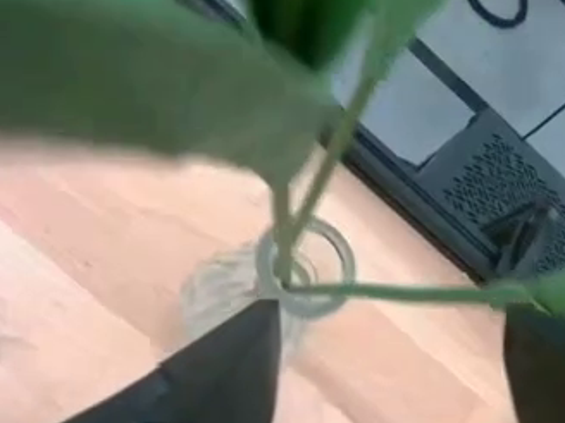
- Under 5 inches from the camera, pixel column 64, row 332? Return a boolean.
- false
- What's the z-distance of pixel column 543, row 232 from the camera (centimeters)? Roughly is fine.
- approximately 35 centimeters
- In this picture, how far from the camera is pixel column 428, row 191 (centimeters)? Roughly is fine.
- approximately 35 centimeters
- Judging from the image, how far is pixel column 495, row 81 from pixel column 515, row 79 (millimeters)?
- approximately 103 millimeters
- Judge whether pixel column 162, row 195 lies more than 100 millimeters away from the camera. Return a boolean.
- true
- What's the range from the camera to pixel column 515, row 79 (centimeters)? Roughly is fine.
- approximately 180 centimeters
